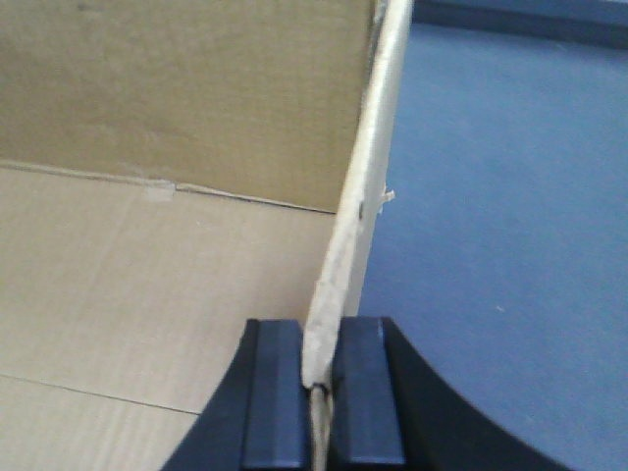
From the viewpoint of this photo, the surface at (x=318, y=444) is 8.9 cm away.
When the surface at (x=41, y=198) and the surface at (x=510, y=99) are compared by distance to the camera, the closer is the surface at (x=41, y=198).
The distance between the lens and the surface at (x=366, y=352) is 9.3 cm.
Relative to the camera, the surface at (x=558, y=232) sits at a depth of 57.4 cm.
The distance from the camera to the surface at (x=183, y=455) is 6.7 cm.
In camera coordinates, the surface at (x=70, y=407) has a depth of 28.2 cm.
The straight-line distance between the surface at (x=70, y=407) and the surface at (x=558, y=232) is 52.6 cm.
